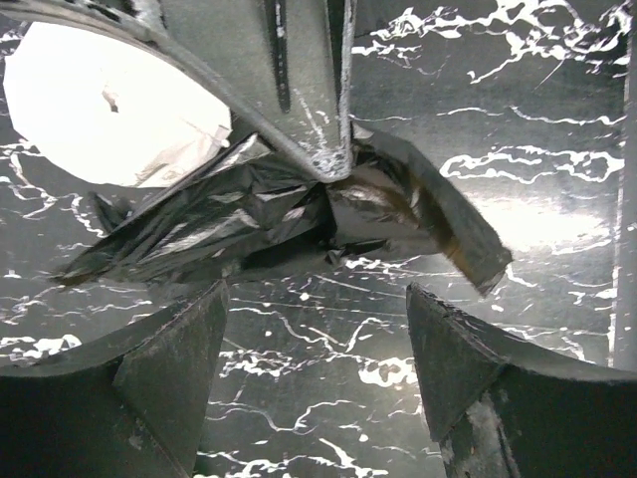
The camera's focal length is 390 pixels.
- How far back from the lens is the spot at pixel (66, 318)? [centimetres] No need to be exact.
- 39 cm
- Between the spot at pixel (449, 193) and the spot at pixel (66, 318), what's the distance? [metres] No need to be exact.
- 0.40 m
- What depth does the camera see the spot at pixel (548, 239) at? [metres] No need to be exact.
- 0.32 m
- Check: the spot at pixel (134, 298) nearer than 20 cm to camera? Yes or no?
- no
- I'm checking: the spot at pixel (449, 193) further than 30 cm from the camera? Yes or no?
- no
